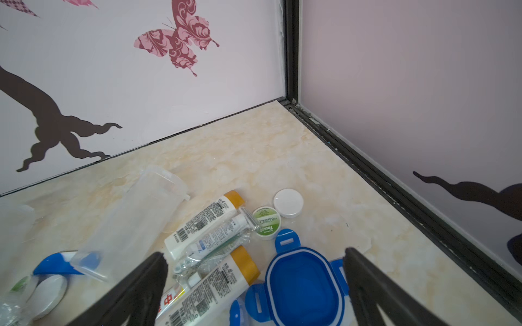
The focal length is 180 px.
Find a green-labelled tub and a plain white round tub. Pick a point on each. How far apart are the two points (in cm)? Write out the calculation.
Green-labelled tub: at (265, 221), depth: about 26.9 cm
Plain white round tub: at (288, 203), depth: about 28.6 cm
Gap across the image: about 4.2 cm
Depth gap = 28.6 - 26.9 = 1.7 cm
Distance = sqrt(gap across the image^2 + depth gap^2) = sqrt(4.2^2 + 1.7^2) = 4.5 cm
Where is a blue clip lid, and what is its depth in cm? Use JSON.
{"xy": [302, 285], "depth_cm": 21.4}
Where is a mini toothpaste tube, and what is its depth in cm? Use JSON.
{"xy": [217, 236], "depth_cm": 24.4}
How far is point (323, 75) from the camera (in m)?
0.44
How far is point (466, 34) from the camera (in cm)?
20.5
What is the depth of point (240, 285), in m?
0.21
